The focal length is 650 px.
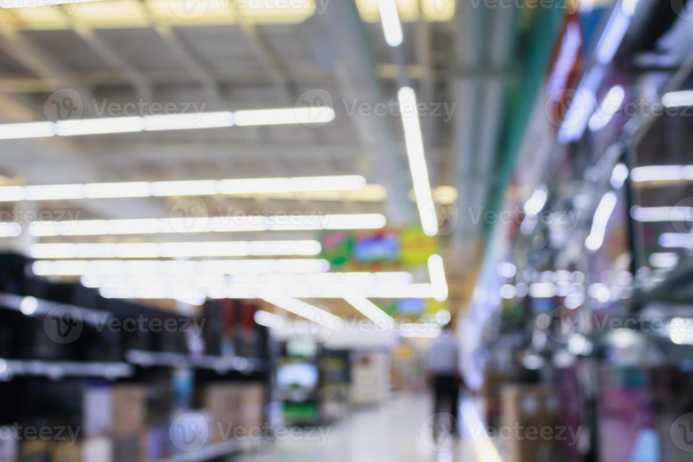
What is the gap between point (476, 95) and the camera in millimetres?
7391

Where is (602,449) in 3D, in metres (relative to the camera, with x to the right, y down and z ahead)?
(1.51, 1.28, 3.82)

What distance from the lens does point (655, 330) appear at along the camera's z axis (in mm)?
2477

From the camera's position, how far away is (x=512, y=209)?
8086mm

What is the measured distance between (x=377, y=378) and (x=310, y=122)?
1329cm

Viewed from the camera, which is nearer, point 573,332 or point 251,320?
point 573,332

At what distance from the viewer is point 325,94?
858 centimetres

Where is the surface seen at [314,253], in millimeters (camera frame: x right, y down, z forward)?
(-824, 592, 16828)

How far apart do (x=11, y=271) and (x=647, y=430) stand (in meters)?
4.01

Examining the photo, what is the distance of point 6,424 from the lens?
14.8ft

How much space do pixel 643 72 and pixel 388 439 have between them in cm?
791

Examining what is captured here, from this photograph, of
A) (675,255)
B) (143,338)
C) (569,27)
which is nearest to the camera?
(675,255)

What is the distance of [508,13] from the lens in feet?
18.5

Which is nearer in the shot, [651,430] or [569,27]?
[651,430]

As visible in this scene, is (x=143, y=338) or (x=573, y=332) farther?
(x=143, y=338)

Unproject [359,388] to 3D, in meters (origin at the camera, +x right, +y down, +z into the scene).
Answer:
(0.40, 4.82, 19.92)

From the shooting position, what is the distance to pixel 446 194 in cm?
1431

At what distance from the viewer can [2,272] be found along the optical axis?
171 inches

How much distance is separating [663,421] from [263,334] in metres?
7.57

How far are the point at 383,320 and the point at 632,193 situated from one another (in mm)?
29222

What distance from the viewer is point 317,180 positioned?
11367mm

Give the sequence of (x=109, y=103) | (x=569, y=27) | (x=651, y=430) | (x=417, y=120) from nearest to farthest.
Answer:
1. (x=651, y=430)
2. (x=569, y=27)
3. (x=417, y=120)
4. (x=109, y=103)

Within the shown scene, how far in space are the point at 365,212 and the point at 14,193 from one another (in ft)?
21.8
